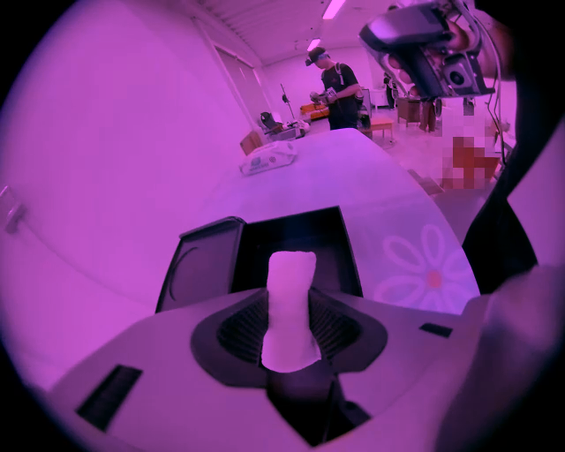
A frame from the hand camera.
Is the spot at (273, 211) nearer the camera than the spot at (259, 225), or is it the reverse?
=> the spot at (259, 225)
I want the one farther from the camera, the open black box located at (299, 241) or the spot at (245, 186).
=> the spot at (245, 186)
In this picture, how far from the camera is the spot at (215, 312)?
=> about 0.060 m
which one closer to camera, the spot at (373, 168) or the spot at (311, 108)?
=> the spot at (373, 168)
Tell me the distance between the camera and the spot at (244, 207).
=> about 0.325 m
